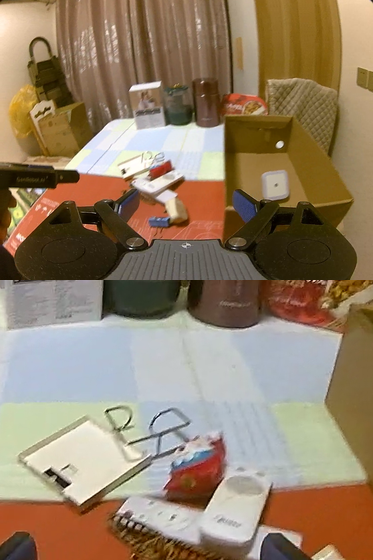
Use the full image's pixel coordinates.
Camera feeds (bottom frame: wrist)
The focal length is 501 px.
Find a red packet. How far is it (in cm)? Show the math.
Position in the image: (198, 463)
Edges: (173, 460), (222, 475)
Size in the image = sqrt((222 - 173)^2 + (475 - 460)^2) = 51 px
Actual size: about 4.4 cm
Depth = focal length * actual size / size in the image = 501 * 4.4 / 51 = 43.2 cm
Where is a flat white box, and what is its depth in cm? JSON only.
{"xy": [83, 463], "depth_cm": 44.7}
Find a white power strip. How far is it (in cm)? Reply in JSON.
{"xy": [157, 517], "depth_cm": 39.3}
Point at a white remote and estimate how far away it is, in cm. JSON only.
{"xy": [235, 507], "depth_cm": 38.2}
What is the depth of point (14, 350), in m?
0.603
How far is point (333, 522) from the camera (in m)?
0.413
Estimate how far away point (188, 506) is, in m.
0.421
